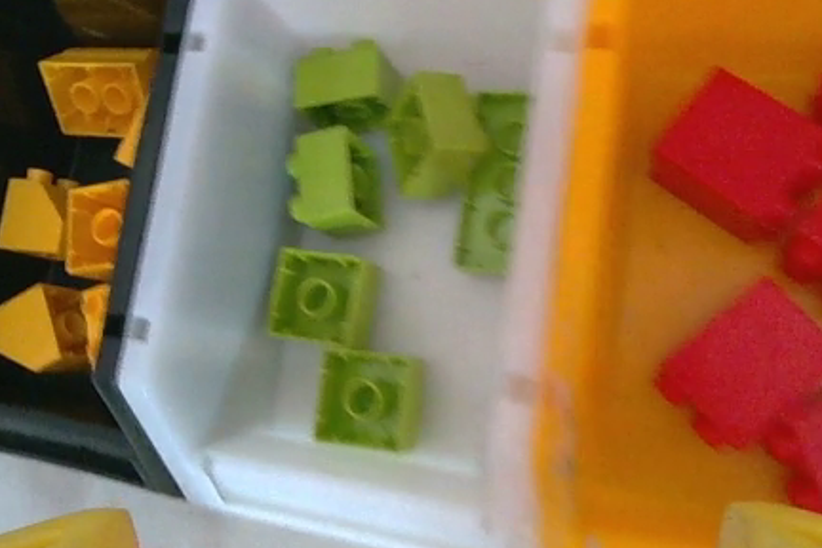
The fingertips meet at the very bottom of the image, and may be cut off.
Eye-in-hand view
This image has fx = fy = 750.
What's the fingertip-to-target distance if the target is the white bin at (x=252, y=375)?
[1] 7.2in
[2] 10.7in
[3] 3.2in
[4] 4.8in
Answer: [1] 7.2in
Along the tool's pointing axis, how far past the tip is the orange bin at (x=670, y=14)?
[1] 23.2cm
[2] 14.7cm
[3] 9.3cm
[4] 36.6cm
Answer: [2] 14.7cm
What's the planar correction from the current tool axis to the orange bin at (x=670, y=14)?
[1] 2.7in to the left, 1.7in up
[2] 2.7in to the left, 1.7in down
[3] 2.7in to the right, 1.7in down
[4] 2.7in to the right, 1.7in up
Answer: [4] 2.7in to the right, 1.7in up
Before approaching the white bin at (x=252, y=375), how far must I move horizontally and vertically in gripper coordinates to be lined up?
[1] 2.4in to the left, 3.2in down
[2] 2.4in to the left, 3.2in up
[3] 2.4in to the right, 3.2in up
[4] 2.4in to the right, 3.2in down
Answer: [1] 2.4in to the left, 3.2in down
